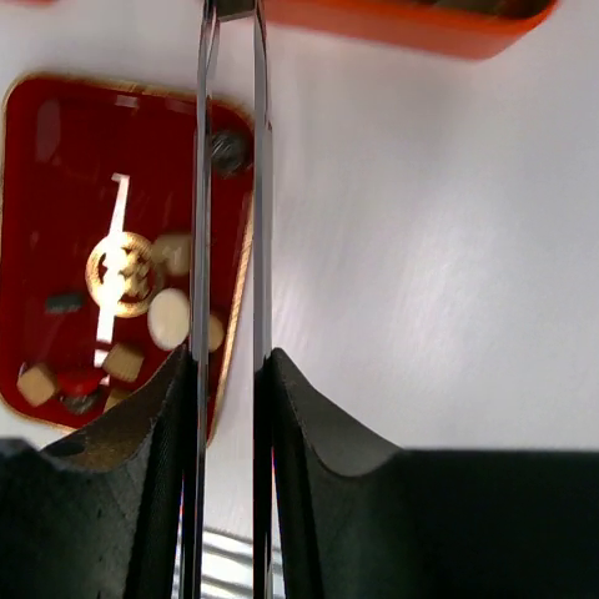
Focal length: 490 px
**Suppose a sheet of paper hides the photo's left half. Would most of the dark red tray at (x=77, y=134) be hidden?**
yes

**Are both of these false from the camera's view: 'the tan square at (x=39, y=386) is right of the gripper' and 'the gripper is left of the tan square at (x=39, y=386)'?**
yes

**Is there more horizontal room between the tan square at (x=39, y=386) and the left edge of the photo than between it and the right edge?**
no

